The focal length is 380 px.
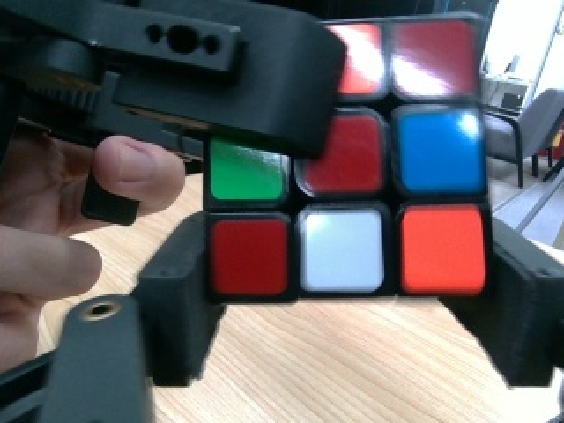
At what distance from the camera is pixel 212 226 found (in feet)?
0.25

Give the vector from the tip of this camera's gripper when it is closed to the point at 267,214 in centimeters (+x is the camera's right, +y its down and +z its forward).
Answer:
(-1.9, -0.6, -3.8)

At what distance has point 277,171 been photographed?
7.4 centimetres

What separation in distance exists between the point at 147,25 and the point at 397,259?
0.196 ft

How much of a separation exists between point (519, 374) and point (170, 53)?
83mm

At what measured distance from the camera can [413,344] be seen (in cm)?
27.7

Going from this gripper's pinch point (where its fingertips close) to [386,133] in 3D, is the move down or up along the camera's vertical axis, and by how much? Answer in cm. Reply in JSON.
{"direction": "up", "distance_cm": 2.1}

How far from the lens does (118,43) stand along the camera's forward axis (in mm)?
64

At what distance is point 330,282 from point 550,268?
0.04 meters

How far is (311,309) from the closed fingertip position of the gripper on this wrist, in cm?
20.7

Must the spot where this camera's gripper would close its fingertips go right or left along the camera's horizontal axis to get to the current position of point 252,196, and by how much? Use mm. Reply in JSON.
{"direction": "left", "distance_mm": 21}

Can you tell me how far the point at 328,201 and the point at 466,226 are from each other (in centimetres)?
2.6

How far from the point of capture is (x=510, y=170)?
10.402 ft

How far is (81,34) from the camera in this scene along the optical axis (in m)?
0.06

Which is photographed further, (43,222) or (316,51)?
(43,222)

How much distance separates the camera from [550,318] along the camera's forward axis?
0.06 m

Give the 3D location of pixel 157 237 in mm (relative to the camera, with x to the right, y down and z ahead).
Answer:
(-124, 26, 392)

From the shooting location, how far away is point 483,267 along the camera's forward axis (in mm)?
69

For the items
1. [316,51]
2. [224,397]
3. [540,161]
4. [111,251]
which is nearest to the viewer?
[316,51]

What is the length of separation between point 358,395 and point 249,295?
0.631 feet

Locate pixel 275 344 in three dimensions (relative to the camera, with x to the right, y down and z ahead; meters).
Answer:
(-0.004, 0.093, 0.267)

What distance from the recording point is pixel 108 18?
64 mm

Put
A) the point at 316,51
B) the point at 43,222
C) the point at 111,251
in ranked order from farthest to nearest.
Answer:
1. the point at 111,251
2. the point at 43,222
3. the point at 316,51

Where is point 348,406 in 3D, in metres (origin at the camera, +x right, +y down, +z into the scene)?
(0.039, 0.116, 0.225)

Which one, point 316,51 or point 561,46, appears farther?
point 561,46

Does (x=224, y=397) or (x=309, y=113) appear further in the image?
(x=224, y=397)

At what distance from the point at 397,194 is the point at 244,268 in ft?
0.11
